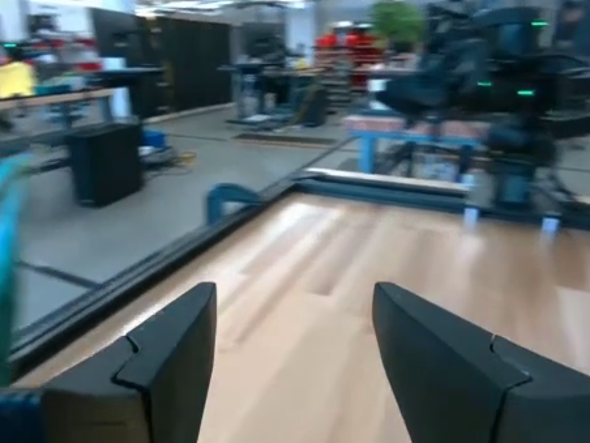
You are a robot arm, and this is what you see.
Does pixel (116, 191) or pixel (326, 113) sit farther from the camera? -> Pixel (326, 113), it's more distant.
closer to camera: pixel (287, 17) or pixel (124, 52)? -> The closer one is pixel (124, 52).
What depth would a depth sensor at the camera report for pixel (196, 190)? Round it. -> That's 3.3 m.
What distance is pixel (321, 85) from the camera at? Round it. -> Looks like 4.6 m.
